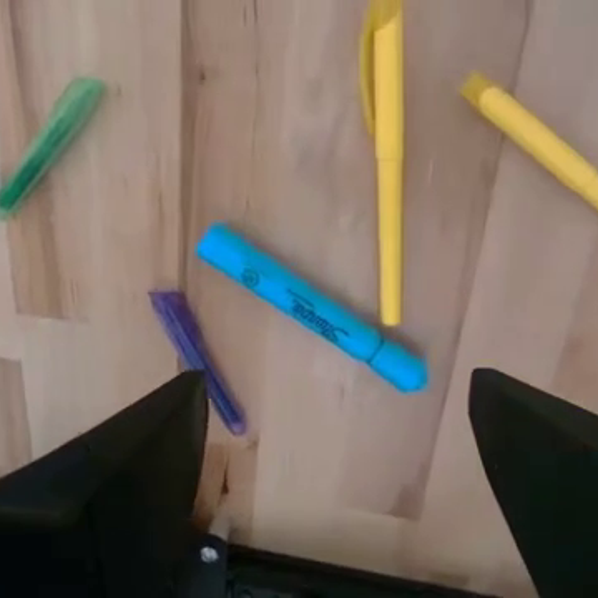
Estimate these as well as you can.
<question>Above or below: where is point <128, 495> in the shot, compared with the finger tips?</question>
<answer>below</answer>
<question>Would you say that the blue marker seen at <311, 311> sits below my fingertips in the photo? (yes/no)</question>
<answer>no</answer>
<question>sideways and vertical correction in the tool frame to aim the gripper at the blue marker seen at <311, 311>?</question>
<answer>left 3 millimetres / down 30 millimetres</answer>
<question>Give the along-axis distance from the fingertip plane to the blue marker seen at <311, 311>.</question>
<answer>129 millimetres</answer>
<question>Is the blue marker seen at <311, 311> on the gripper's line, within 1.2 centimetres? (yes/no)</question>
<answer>no</answer>
